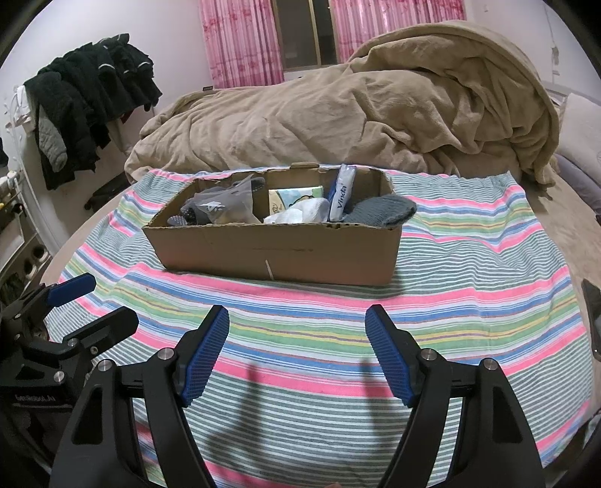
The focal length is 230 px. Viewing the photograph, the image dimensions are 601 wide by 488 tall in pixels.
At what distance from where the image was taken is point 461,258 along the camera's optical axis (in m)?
0.206

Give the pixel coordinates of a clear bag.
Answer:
[225, 205]

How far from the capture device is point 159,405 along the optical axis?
0.046m

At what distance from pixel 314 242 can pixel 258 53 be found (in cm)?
285.7

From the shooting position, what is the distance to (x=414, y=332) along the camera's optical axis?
0.161 metres

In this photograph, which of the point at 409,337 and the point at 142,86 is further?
the point at 142,86

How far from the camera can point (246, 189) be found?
237 mm

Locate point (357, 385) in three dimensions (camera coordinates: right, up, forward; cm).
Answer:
(4.2, -9.9, 13.8)

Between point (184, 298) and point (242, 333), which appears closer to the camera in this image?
point (242, 333)

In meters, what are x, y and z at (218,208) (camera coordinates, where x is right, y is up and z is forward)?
(-0.076, 0.036, 0.214)

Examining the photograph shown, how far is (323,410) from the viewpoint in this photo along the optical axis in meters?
0.128

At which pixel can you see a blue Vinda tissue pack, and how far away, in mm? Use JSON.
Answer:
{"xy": [343, 193], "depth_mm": 197}

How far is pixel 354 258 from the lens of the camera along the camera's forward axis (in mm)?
182

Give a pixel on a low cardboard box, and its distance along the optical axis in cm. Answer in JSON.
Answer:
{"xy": [278, 252], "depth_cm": 19.3}

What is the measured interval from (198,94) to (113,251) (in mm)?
705

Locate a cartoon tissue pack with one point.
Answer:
[295,197]

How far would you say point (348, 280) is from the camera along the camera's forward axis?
202 millimetres

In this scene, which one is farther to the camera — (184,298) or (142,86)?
(142,86)

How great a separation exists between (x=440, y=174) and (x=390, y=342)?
376mm

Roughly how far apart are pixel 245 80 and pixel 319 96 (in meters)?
2.577

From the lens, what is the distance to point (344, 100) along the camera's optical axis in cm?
35.6
